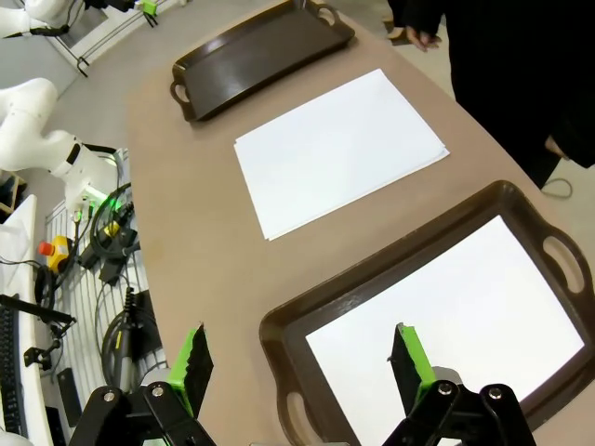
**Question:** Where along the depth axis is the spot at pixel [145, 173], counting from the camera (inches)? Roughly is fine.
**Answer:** 25 inches

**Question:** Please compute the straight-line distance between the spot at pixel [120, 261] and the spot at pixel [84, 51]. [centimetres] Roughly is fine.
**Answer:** 418 centimetres

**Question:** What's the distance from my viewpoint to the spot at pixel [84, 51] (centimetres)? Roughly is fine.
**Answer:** 323 centimetres

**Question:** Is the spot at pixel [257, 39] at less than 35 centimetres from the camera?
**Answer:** no

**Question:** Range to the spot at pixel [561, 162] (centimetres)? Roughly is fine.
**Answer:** 123 centimetres

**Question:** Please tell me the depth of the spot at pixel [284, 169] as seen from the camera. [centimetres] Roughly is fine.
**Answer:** 53 centimetres

